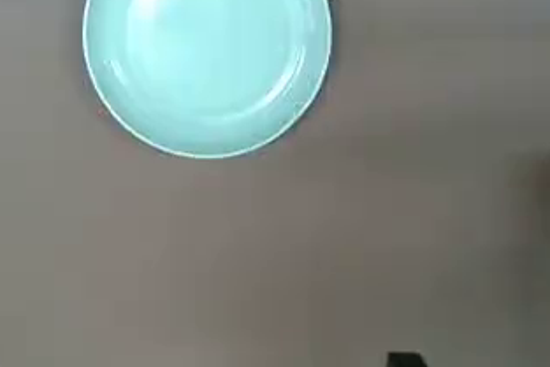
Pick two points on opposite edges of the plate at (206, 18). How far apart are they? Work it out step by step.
Real span ≈ 20.0 cm
Edges: (83, 33), (331, 33)
Span in the image = 331 − 83 = 248 px
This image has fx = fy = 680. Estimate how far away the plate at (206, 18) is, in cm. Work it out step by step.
Depth = focal length × real span / span in the image = 680 × 20.0 / 248 = 54.8 cm
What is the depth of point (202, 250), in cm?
61.3
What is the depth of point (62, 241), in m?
0.61
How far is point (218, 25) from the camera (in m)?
0.56
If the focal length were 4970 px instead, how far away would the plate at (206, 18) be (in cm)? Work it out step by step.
Depth = focal length × real span / span in the image = 4970 × 20.0 / 248 = 400.8 cm
